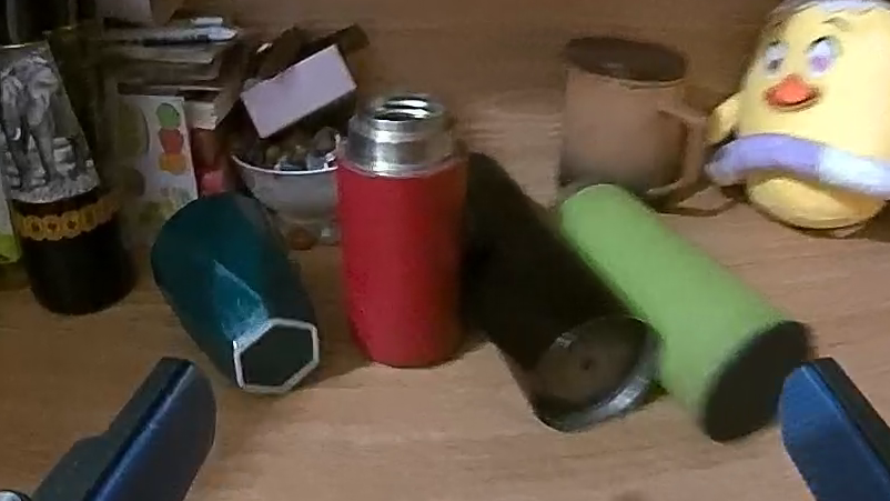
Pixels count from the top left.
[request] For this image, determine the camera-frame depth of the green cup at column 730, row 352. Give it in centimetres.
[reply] 26.1 centimeters
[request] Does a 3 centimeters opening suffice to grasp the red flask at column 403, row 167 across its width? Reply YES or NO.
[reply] NO
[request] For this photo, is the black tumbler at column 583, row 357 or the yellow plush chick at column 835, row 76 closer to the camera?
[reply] The black tumbler
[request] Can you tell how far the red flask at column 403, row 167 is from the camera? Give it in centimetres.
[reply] 29.5 centimeters
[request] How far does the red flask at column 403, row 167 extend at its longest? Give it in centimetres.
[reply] 13.4 centimeters
